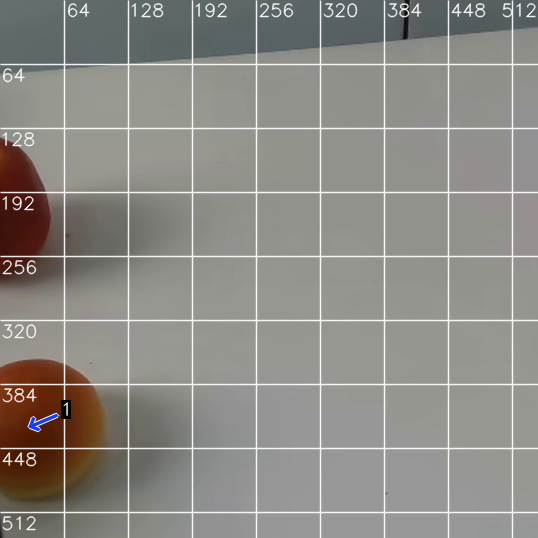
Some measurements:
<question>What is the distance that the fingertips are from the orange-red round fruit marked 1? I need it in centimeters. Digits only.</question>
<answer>29.9</answer>
